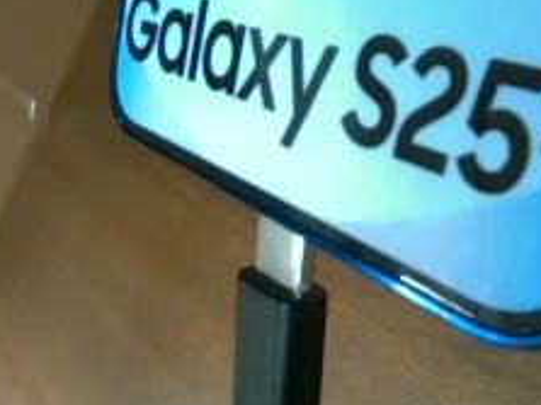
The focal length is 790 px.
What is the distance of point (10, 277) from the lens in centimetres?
75.0

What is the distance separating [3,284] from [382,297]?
0.513 metres

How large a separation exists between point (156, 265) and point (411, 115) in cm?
47.9

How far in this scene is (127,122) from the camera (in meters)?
0.101

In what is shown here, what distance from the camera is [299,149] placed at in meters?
0.072

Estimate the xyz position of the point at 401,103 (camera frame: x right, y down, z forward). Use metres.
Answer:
(0.010, -0.008, 0.062)

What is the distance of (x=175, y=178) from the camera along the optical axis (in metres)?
0.554

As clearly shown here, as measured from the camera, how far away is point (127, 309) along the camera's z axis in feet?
1.780

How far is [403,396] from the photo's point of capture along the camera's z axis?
320 mm

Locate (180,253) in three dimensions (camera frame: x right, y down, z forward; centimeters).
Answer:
(-5.8, 3.3, 51.1)

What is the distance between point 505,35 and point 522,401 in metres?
0.248

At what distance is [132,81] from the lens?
100mm

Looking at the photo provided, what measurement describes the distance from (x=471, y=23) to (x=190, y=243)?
45.5cm

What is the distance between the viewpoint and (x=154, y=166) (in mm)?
589

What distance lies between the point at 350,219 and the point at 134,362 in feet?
1.516

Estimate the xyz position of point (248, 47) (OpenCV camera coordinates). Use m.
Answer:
(-0.002, -0.015, 0.079)

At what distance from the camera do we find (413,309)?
335 mm

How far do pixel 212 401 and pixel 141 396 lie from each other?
77 millimetres
